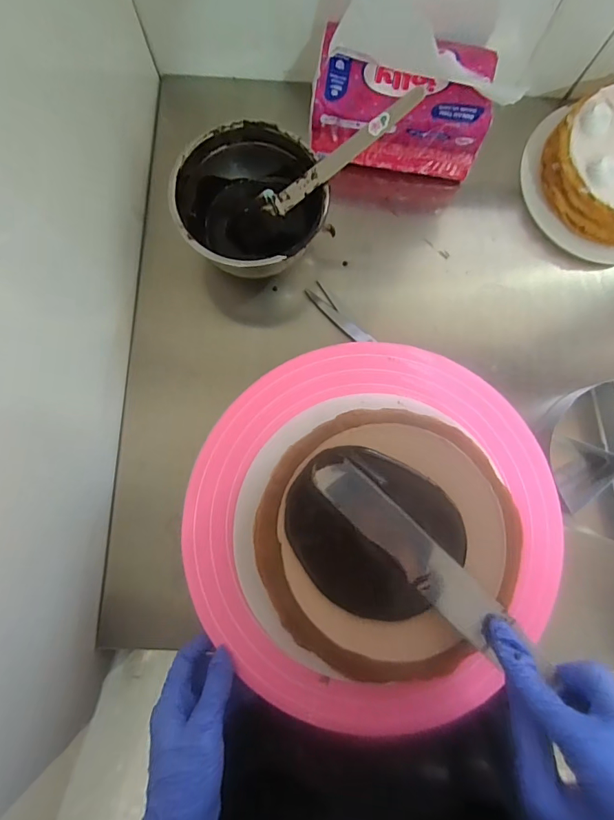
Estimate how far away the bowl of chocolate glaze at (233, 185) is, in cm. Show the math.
Opposite edges: (168, 199), (330, 199)
Real size ≈ 17.5 cm
Size in the image = 330 - 168 = 162 px
Focal length ≈ 440 px
Distance from the camera = focal length × real size / size in the image = 440 × 17.5 / 162 = 47.5 cm
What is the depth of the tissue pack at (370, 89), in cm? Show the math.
Opposite edges: (312, 86), (493, 117)
Real size ≈ 20.9 cm
Size in the image = √((493 - 312)² + (117 - 86)²) = 184 px
Distance from the camera = focal length × real size / size in the image = 440 × 20.9 / 184 = 50.0 cm
